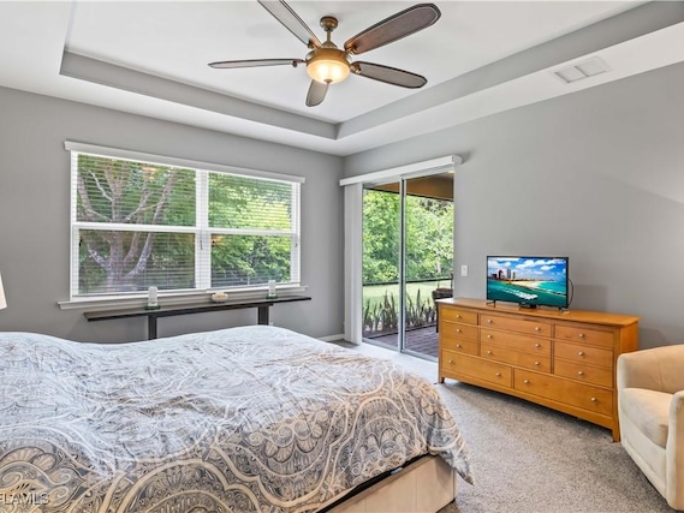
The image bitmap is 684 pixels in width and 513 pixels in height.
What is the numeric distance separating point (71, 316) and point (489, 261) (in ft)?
12.5

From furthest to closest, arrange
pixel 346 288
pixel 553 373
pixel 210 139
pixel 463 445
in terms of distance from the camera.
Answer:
pixel 346 288, pixel 210 139, pixel 553 373, pixel 463 445

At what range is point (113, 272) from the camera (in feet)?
12.5

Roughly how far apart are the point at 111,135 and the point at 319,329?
3.26 metres

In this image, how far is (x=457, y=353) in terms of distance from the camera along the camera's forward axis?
11.8 feet

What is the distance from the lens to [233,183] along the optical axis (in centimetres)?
457

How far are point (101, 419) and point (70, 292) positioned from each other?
261cm

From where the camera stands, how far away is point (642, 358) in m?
2.30

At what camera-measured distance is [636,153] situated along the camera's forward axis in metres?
2.94

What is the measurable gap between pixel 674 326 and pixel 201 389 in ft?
10.5

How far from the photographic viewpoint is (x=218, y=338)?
8.91 ft

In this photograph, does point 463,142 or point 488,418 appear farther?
point 463,142

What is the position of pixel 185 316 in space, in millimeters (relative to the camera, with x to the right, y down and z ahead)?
(-1651, 637, 4154)

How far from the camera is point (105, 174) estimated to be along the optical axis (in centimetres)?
376

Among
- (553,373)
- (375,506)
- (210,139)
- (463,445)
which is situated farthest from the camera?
(210,139)

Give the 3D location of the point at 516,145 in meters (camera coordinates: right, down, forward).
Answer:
(1.67, -1.06, 3.68)

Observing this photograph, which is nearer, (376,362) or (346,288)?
(376,362)

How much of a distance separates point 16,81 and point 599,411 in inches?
199

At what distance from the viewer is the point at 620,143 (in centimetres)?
302

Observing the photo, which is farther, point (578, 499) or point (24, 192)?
point (24, 192)

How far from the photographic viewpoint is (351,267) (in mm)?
5334

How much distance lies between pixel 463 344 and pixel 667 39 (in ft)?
8.66

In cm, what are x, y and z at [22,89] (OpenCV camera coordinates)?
(-267, -140, 332)
